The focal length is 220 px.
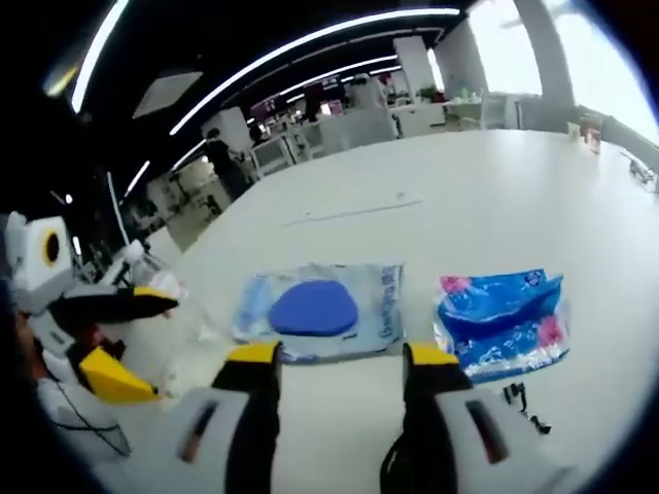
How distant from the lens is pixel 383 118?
1.055 metres

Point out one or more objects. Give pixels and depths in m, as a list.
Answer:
- blue disc [314, 307]: 0.240 m
- long white strip [355, 212]: 0.410 m

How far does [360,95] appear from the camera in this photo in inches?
79.82

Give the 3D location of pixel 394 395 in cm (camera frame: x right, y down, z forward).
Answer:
(4.6, 12.0, 14.5)

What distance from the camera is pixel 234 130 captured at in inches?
180.95

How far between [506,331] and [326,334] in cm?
17.6

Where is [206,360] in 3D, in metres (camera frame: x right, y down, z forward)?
(-0.185, 0.154, 0.230)

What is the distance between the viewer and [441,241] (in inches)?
10.65

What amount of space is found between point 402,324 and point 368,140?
121.8 cm

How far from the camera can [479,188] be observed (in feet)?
1.112

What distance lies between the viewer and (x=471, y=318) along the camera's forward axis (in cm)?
14.7

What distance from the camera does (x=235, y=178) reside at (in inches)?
125.84

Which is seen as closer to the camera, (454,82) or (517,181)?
(517,181)

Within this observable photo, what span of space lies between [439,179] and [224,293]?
0.484 metres

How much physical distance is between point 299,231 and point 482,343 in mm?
367

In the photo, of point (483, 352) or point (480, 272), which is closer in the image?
point (483, 352)

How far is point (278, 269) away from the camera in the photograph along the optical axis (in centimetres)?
34.5

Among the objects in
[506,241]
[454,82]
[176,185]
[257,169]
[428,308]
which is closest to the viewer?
[428,308]
